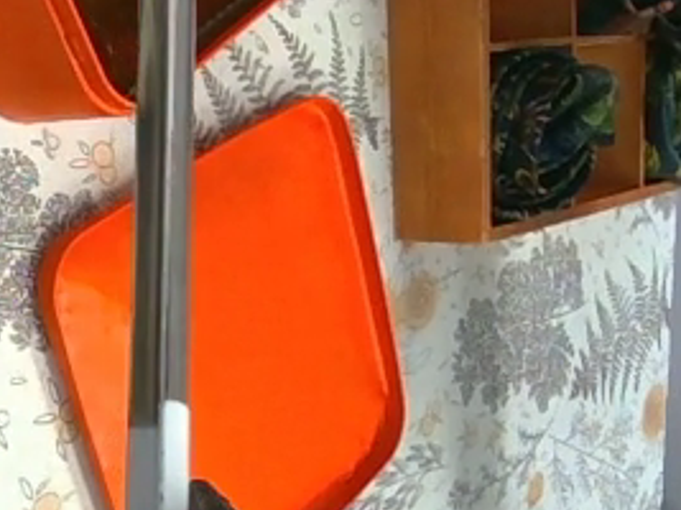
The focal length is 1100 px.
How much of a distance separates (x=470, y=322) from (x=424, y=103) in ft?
0.47

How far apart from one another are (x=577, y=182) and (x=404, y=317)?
0.10 metres

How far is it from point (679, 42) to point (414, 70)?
0.18 metres

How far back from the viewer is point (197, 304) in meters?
0.45

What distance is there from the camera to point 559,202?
0.58 metres

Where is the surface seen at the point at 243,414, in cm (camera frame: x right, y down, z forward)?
(-4.2, 6.8, 47.2)

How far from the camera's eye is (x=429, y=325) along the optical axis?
59.9cm

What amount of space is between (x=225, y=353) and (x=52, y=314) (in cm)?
10.3

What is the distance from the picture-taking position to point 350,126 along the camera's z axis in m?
0.53

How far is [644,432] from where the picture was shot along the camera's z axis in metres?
0.84

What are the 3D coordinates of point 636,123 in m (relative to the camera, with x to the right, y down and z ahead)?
(0.158, -0.071, 0.672)

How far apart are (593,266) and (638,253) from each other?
7.0 cm

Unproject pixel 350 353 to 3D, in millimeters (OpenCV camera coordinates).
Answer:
(3, 47, 537)

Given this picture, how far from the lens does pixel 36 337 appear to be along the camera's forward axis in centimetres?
38.2

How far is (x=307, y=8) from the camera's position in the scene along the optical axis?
1.641 feet

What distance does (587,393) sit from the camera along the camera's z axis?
2.502ft

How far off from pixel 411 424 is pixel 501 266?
0.381 feet

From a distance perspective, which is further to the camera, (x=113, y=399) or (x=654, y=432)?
(x=654, y=432)

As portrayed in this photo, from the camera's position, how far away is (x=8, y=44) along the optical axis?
33.4cm
